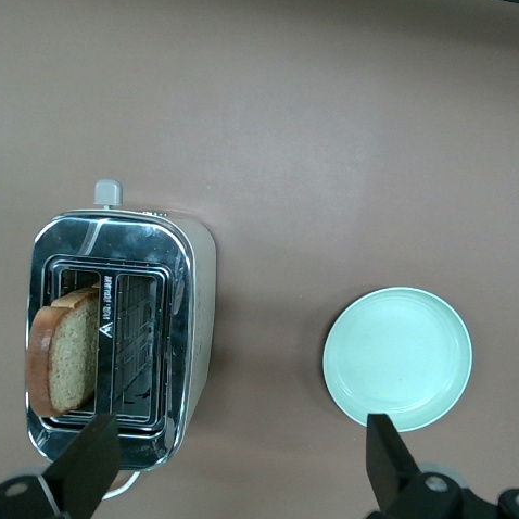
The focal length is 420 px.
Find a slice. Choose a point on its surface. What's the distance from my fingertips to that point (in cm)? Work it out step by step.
Where the fingertips would meet: at (244, 422), depth ≈ 16.4 cm
Slice: at (63, 339), depth ≈ 35.7 cm
Forward = object depth − fingertip depth = 35.7 − 16.4 = 19.3 cm
Right of the fingertips ≈ -16.6 cm
Down from the fingertips ≈ 0.3 cm
Straight-line distance = √(forward² + right² + down²) = √(19.3² + (-16.6)² + 0.3²) = 25.5 cm
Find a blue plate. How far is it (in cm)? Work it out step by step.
Position in the image: (399, 347)
Opposite edges: (326, 345), (469, 370)
Apparent span = √((469 − 326)² + (370 − 345)²) = 145 px
Actual span ≈ 19.6 cm
Distance from the camera = focal length × actual span / apparent span = 420 × 19.6 / 145 = 56.8 cm
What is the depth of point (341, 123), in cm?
54.5
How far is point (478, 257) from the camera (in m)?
0.56
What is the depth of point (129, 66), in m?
0.54
